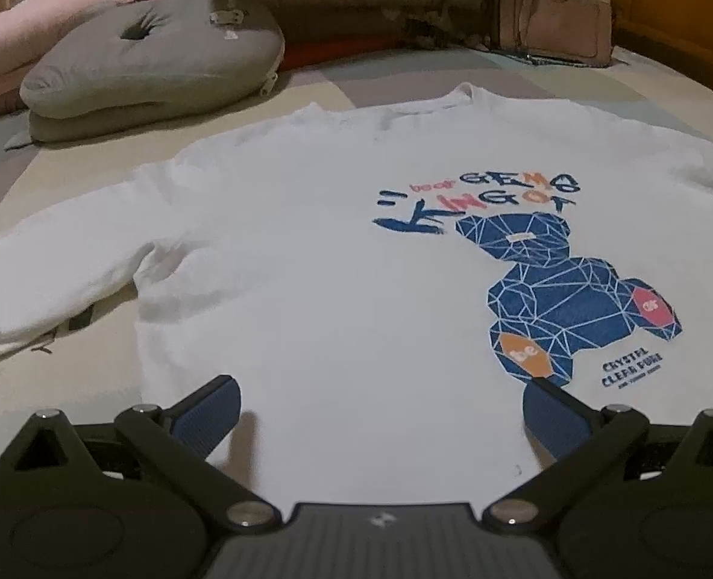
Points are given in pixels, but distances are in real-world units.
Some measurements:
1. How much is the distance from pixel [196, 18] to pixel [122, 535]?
57.3 centimetres.
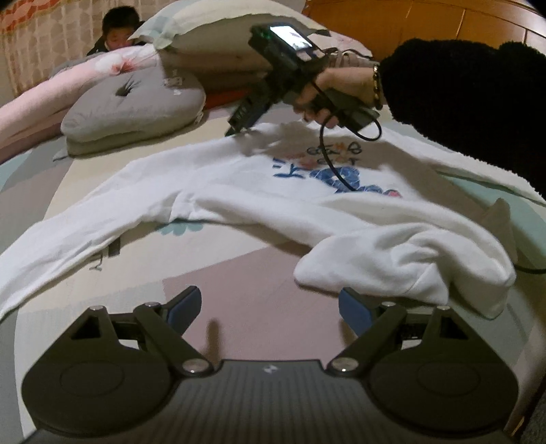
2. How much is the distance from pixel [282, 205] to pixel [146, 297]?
14.1 centimetres.
